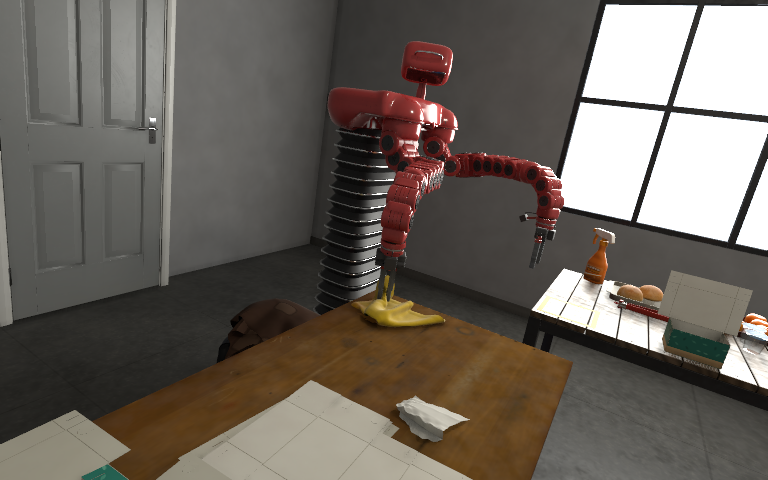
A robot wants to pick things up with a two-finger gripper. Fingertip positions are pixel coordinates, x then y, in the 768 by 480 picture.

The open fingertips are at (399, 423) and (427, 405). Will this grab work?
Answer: Yes

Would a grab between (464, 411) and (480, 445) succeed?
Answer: No

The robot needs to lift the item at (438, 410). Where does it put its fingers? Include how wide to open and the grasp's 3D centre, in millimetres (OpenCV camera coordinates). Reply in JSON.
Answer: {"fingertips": [[416, 428], [436, 404]], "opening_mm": 90, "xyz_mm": [79, 325, 804]}

